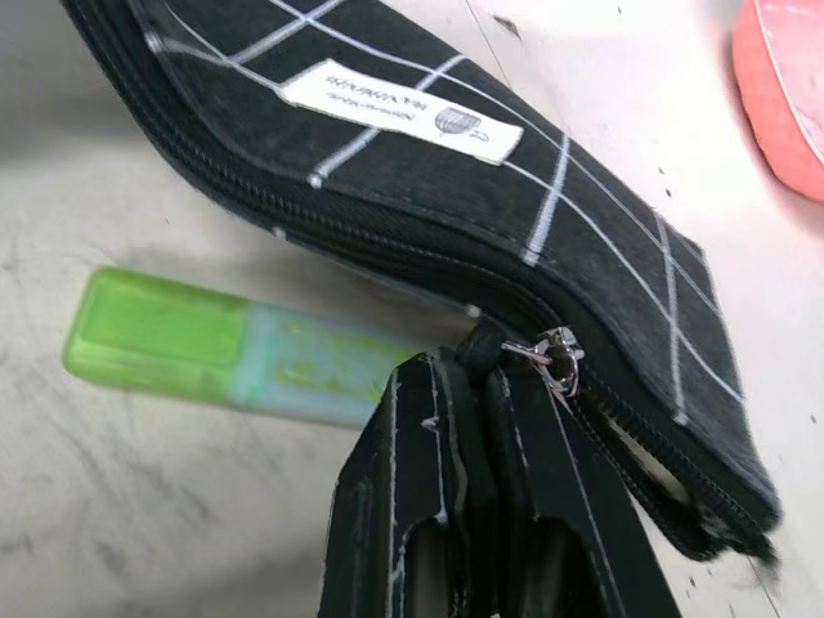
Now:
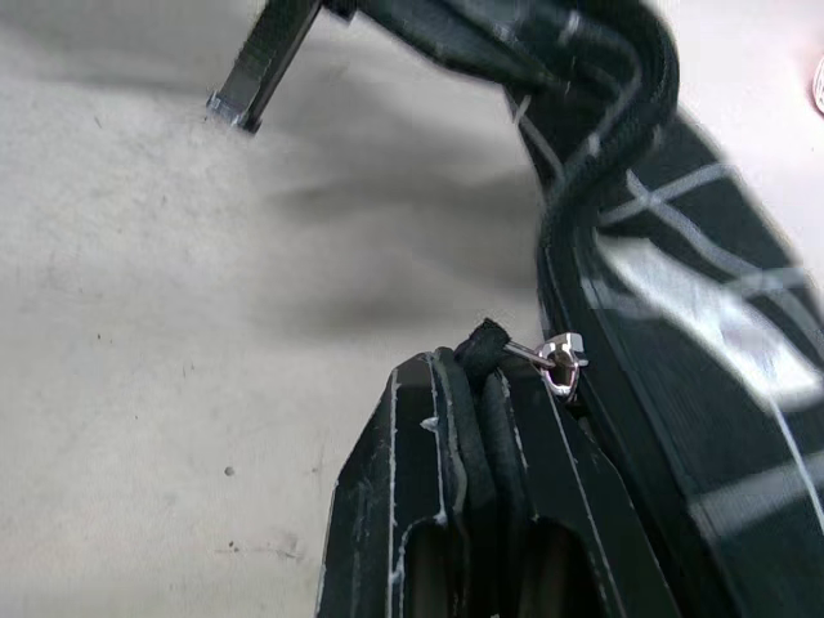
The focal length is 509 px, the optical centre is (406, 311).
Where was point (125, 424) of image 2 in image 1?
out of view
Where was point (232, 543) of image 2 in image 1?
out of view
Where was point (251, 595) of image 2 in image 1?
out of view
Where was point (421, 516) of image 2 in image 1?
on the gripper
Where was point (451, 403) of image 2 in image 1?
on the gripper
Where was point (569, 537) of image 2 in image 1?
on the gripper
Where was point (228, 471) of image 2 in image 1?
out of view
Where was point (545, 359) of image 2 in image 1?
on the gripper
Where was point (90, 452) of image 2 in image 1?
out of view
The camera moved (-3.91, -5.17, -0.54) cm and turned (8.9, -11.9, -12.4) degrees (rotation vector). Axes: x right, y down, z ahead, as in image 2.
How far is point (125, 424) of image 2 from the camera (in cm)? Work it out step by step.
Same point in image 1: out of view, so can't triangulate
Depth by eye: about 12.7 cm
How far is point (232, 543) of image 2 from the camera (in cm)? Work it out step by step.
Same point in image 1: out of view, so can't triangulate
Depth by eye: about 12.3 cm
